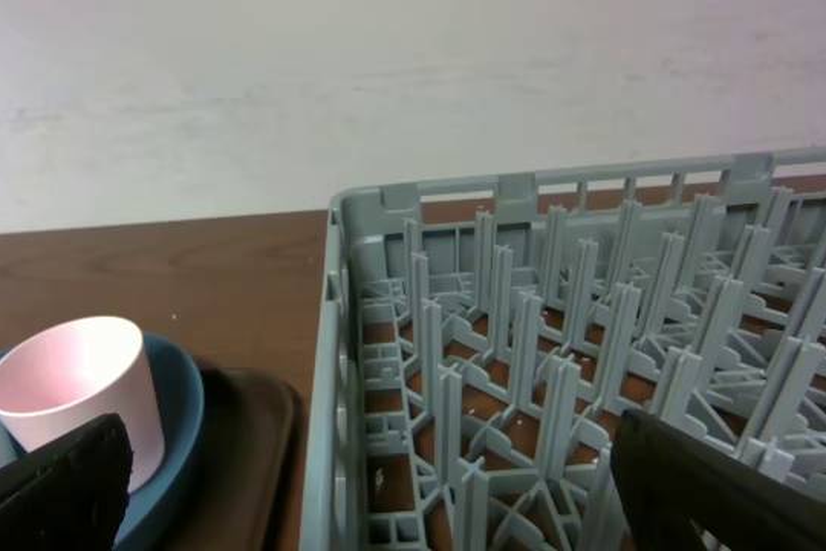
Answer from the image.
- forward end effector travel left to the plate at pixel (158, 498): 9.3 cm
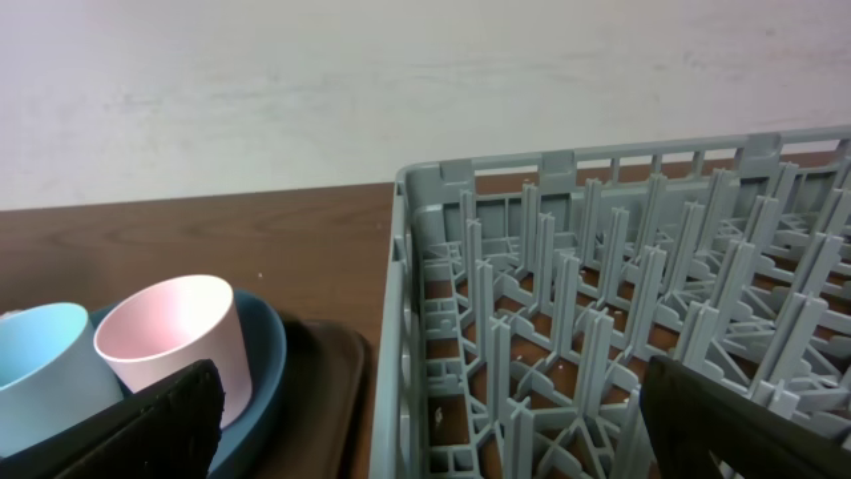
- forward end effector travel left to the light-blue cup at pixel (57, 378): 10.4 cm
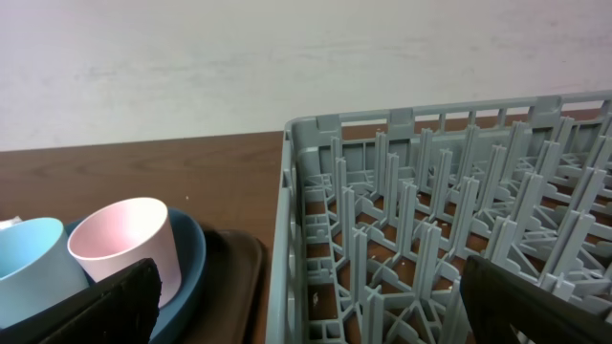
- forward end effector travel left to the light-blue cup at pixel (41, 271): 10.4 cm
